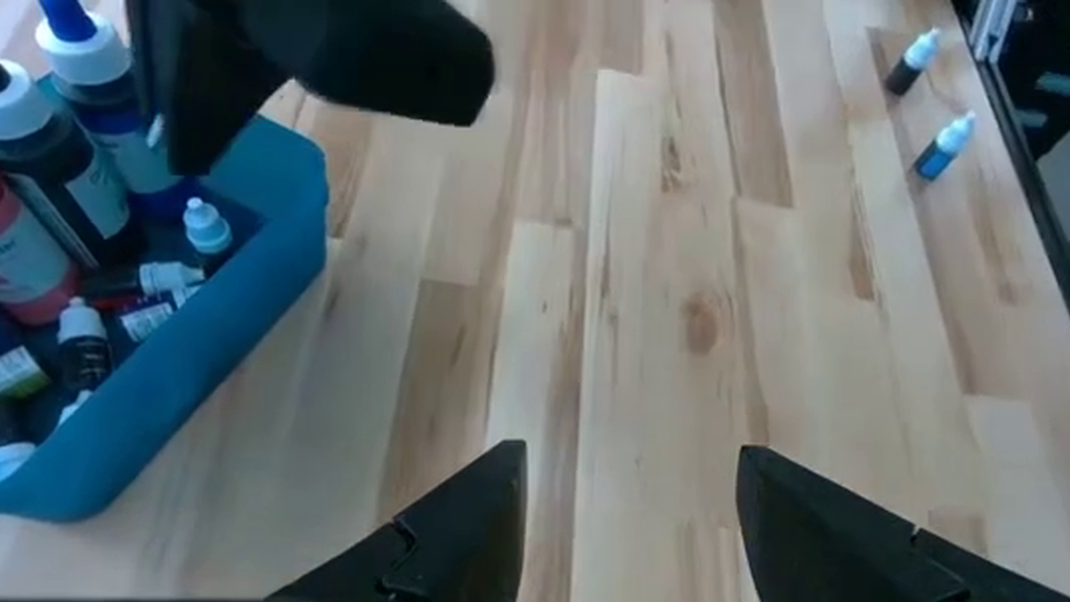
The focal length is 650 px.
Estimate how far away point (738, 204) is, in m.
0.420
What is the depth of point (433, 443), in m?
0.307
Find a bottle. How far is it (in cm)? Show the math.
Pixel: (26, 132)
Edges: (2, 173), (67, 114)
Apparent size = √((67 − 2)² + (173 − 114)²) = 88 px
Actual size ≈ 3.3 cm
Distance = focal length × actual size ÷ apparent size = 650 × 3.3 ÷ 88 = 24.4 cm
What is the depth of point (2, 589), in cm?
24.7
